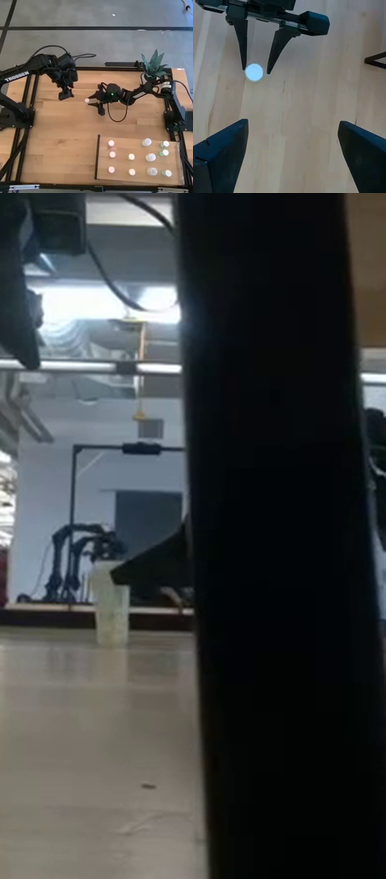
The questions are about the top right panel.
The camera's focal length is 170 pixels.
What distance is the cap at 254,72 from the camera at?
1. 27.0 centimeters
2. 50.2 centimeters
1. 27.0 centimeters
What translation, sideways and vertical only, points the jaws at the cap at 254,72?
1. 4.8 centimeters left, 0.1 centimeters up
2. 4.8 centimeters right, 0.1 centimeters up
1. 4.8 centimeters left, 0.1 centimeters up
